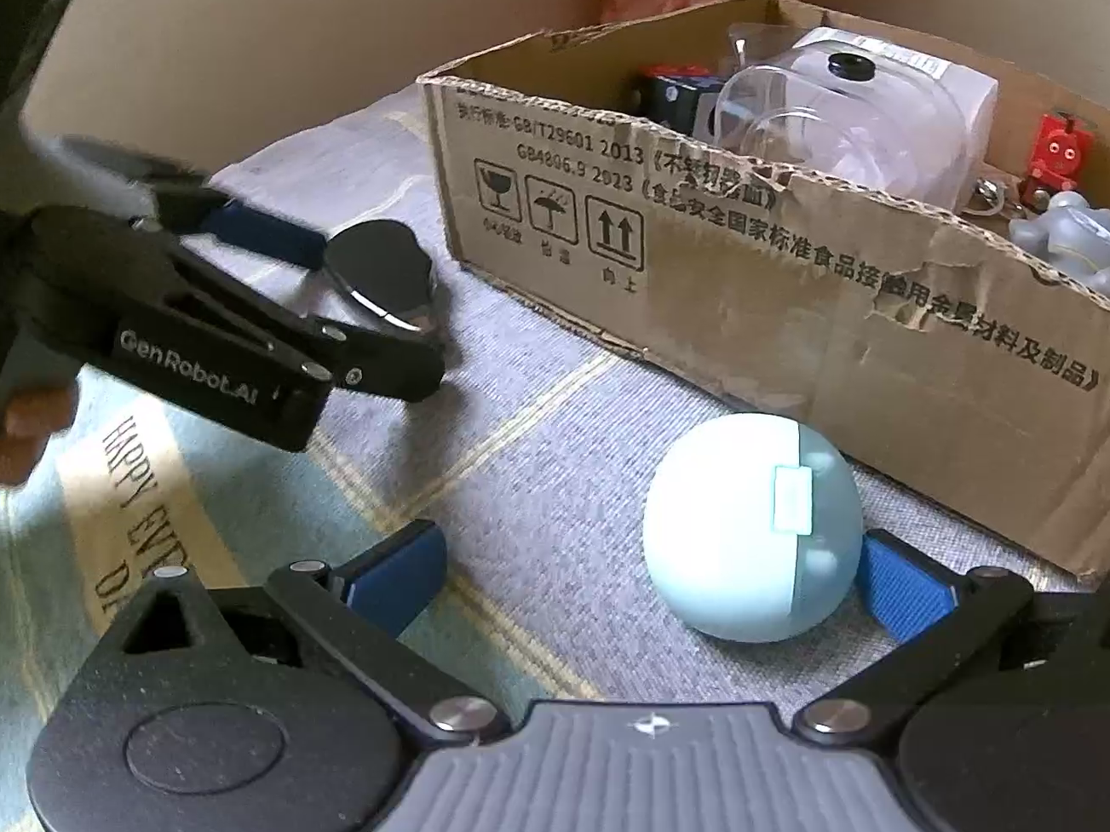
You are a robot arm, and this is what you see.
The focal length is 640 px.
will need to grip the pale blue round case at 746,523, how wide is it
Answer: The real width of the pale blue round case at 746,523 is roughly 4.3 cm.
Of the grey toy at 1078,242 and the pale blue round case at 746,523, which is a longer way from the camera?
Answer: Between the grey toy at 1078,242 and the pale blue round case at 746,523, the one lying at greater depth is the grey toy.
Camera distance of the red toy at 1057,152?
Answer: Measured from the camera, the red toy at 1057,152 is 24.1 cm away.
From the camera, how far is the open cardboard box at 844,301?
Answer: The open cardboard box at 844,301 sits 14.3 cm from the camera.
